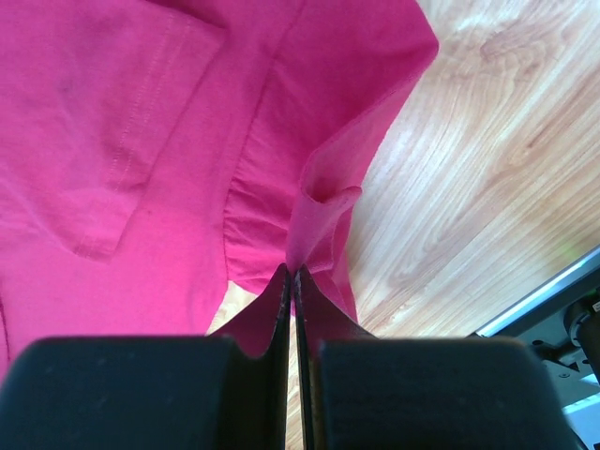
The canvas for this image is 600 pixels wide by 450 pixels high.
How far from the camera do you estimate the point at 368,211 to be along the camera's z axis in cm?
20.1

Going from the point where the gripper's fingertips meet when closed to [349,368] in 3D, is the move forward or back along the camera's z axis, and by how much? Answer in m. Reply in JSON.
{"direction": "back", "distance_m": 0.117}

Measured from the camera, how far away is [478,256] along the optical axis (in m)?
0.211

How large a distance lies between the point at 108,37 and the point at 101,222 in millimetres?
120

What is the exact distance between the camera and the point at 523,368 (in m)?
0.032

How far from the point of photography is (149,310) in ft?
0.985

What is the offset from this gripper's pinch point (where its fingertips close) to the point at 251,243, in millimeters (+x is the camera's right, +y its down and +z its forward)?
(-26, -8, 79)

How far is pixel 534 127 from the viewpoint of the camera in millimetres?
157

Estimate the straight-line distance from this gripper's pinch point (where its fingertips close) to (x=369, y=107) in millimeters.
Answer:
78

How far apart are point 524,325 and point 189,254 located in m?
0.228

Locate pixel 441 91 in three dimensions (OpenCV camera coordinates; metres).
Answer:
(0.062, -0.056, 0.153)

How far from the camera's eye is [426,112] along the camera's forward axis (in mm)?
160

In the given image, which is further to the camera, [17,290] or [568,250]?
[17,290]

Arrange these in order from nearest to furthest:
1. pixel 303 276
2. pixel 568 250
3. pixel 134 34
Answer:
1. pixel 303 276
2. pixel 134 34
3. pixel 568 250

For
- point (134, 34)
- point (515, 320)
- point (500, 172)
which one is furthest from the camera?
point (515, 320)

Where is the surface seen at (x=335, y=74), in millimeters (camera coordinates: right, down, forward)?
(17, -63, 153)

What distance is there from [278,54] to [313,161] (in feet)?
0.153

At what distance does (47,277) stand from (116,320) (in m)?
0.066

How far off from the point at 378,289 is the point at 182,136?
154 millimetres

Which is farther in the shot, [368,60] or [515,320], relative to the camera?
[515,320]

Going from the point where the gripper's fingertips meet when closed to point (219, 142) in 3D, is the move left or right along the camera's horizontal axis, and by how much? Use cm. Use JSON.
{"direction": "left", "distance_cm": 3.7}

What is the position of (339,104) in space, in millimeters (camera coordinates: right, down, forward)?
(20, -53, 161)

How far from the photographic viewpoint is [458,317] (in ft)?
0.821

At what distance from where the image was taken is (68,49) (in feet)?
0.532

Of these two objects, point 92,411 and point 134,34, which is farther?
point 134,34

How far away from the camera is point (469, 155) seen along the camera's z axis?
170mm

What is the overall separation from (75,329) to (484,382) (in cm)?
39.5
